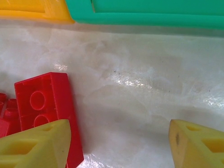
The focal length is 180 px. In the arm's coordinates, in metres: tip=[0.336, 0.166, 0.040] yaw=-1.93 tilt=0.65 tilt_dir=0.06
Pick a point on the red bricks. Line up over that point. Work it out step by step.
Red bricks: at (49, 102)
Spot straight below the gripper: (132, 118)
Error right in the image: about -0.054 m
Error up in the image: about 0.012 m
Image right, in the arm's axes = (cos(yaw), sin(yaw)) = (cos(-1.93), sin(-1.93)) = (-0.352, -0.936)
Image up, in the arm's axes = (-sin(yaw), cos(yaw)) = (0.936, -0.352)
Move = error right * image right + error up * image up = -0.054 * (-0.352, -0.936) + 0.012 * (0.936, -0.352) = (0.030, 0.046) m
New position = tip + move = (0.336, 0.166) + (0.030, 0.046) = (0.366, 0.212) m
Distance to move = sqrt(0.030^2 + 0.046^2) = 0.055 m
Lined up to begin with (within 0.02 m)? 0.055 >= 0.02, so no
